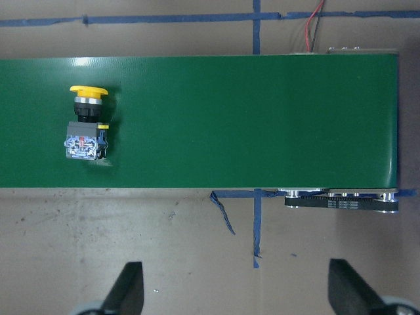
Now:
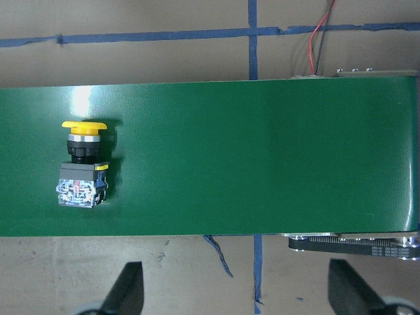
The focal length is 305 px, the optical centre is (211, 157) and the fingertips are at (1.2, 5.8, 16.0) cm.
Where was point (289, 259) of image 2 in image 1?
[284, 219]
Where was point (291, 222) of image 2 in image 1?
[287, 178]
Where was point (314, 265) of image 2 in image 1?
[306, 224]
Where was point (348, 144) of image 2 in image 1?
[339, 110]
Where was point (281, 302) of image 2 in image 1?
[277, 258]
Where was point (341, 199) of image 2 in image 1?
[331, 158]
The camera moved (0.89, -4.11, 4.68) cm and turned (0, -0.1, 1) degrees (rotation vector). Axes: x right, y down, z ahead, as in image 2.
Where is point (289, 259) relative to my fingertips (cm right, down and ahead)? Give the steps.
Match in image 1: (284, 219)
Lens distortion: small
Corrected for the turn = (284, 219) rotated by (0, 0.1, -1) degrees = (286, 218)
Shift in y = 218 - 259 = -41 px
Pixels from centre = 218 - 157 = 61 px
Depth = (focal length · move down - pixels from centre · move ahead) / shift = (305 · (-4.11) - 61 · 4.68) / (-41) = (-1253.55 - 285.48) / (-41) = -1539.03 / (-41) = 37.5 cm
Right of the camera = (x - centre x) · depth / focal length = (289 - 211) · 37.5 / 305 = 9.6 cm
Down from the camera = (y - centre y) · depth / focal length = (259 - 157) · 37.5 / 305 = 12.5 cm
From the fingertips = (right, down, depth) - fingertips = (9.6, 12.5, 37.5) - (1.2, 5.8, 16.0) = (8.4, 6.7, 21.5) cm
Would the fingertips close on that exact spot? no
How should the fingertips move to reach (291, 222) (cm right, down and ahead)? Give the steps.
Match in image 1: (287, 178)
Lens distortion: small
Corrected for the turn = (287, 178) rotated by (0, 0.1, -1) degrees = (288, 177)
Shift in y = 177 - 222 = -45 px
Pixels from centre = 177 - 157 = 20 px
Depth = (focal length · move down - pixels from centre · move ahead) / shift = (305 · (-4.11) - 20 · 4.68) / (-45) = (-1253.55 - 93.6) / (-45) = -1347.15 / (-45) = 29.9 cm
Right of the camera = (x - centre x) · depth / focal length = (291 - 211) · 29.9 / 305 = 7.8 cm
Down from the camera = (y - centre y) · depth / focal length = (222 - 157) · 29.9 / 305 = 6.4 cm
From the fingertips = (right, down, depth) - fingertips = (7.8, 6.4, 29.9) - (1.2, 5.8, 16.0) = (6.6, 0.6, 13.9) cm
Would the fingertips close on that exact spot? no
